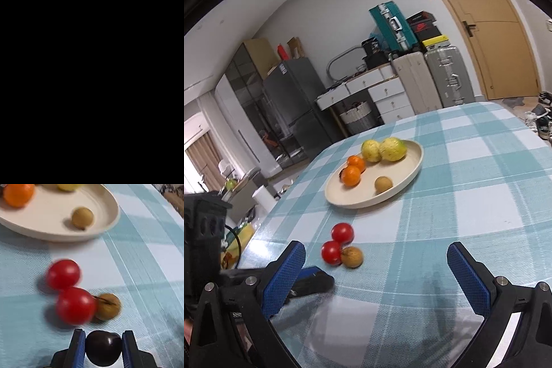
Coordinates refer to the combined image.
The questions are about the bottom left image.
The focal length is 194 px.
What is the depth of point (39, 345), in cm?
15.4
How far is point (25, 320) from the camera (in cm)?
16.2
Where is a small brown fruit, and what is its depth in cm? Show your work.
Location: (108, 306)
Edge pixels: (107, 293), (108, 320)
Apparent span = sqrt((108 - 107)**2 + (320 - 293)**2) = 27 px
Actual span ~ 2.6 cm
Distance from the camera = focal length * actual span / apparent span = 194 * 2.6 / 27 = 18.7 cm
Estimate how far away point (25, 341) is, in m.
0.15
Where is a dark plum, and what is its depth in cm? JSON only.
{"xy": [103, 348], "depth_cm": 11.4}
